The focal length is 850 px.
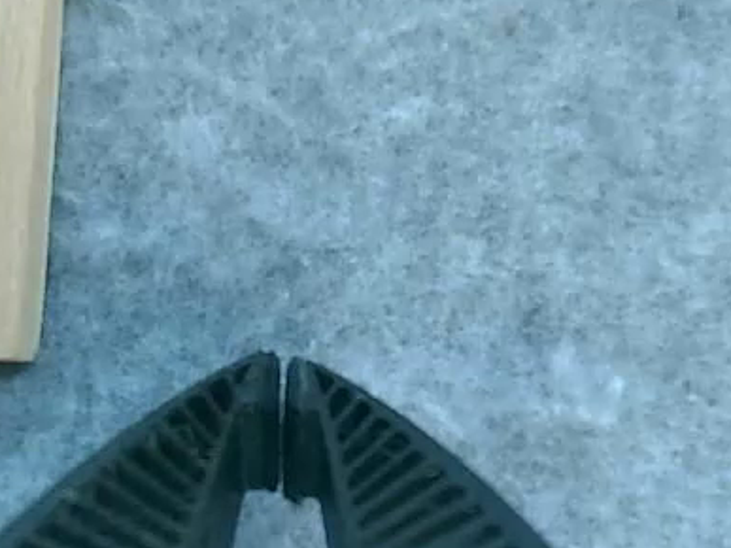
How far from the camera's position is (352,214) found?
0.140m

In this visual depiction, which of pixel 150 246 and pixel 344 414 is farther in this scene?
pixel 150 246

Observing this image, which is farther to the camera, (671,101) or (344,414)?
(671,101)

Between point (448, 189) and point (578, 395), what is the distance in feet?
0.128

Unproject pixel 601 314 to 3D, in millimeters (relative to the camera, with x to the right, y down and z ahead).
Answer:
(38, 6, 140)

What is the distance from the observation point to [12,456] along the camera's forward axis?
13.5cm

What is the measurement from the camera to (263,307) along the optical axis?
0.453ft

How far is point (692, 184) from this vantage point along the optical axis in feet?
0.466

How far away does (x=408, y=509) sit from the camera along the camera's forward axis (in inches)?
3.80

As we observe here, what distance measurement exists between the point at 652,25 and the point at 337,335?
7.5 cm

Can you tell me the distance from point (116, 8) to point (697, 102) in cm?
9.9

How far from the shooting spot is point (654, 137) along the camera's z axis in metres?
0.143

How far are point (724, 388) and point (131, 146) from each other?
0.104m

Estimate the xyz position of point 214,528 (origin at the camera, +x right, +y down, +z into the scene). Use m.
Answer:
(-0.017, 0.029, 0.100)

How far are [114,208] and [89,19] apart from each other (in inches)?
1.30

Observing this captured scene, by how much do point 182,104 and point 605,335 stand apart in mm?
79

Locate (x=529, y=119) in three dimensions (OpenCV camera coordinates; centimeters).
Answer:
(2.8, -2.6, 14.2)

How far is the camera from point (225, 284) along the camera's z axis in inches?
5.44

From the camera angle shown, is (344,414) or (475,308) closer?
(344,414)

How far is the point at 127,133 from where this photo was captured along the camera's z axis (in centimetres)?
14.0

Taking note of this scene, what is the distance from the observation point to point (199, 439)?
0.361 feet
